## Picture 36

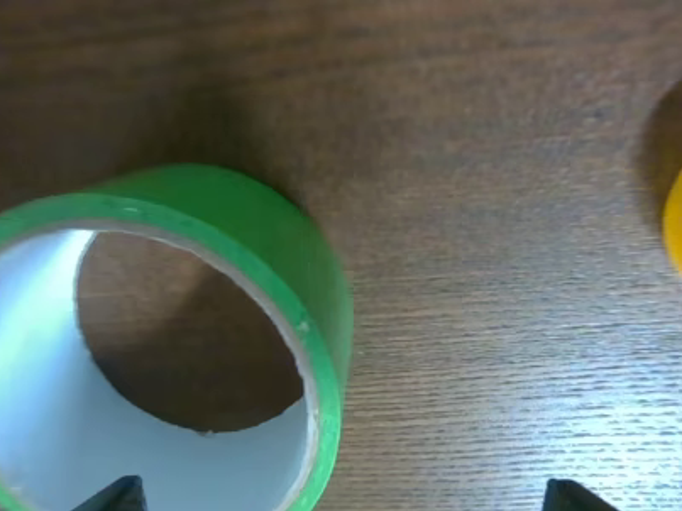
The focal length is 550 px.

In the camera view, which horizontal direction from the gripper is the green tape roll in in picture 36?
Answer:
Left
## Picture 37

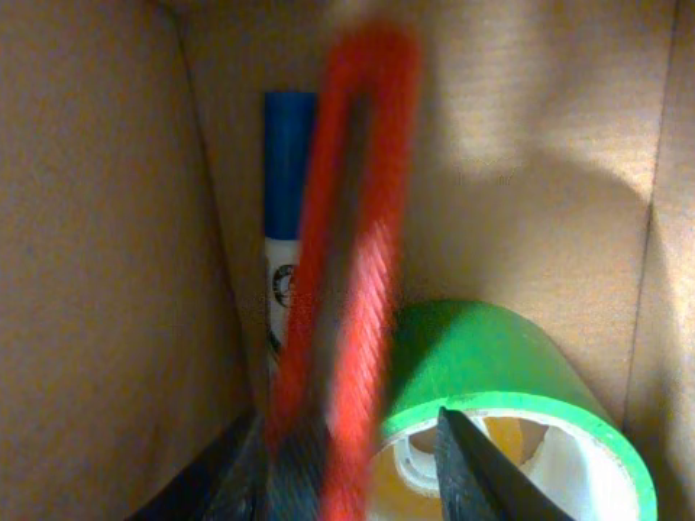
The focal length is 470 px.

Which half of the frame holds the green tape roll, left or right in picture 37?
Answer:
Right
